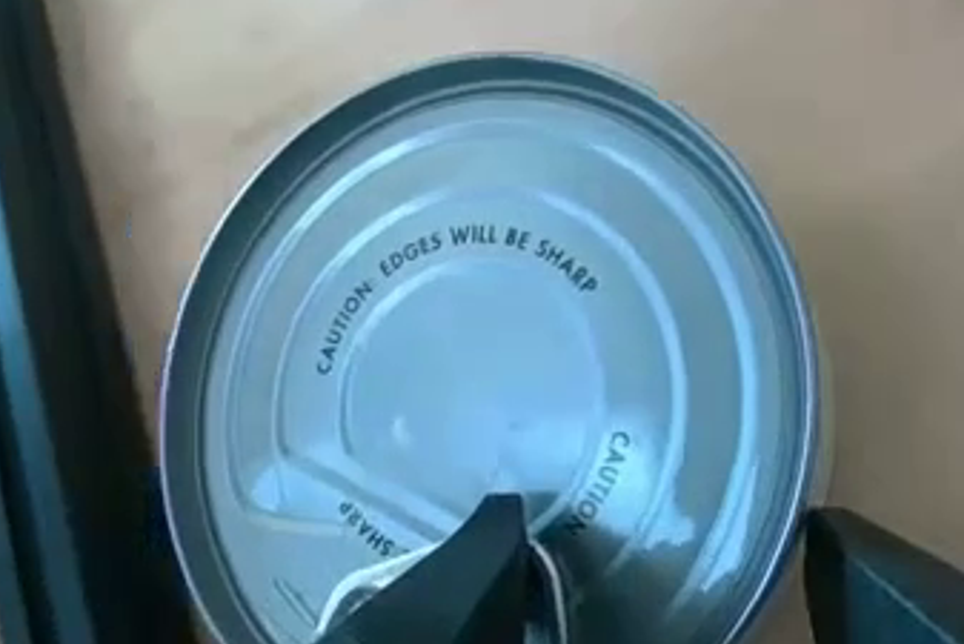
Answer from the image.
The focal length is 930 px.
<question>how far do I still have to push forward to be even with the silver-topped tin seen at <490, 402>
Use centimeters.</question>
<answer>Approximately 1.0 cm</answer>
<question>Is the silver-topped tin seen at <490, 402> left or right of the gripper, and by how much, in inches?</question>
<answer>Left 0.9 in</answer>
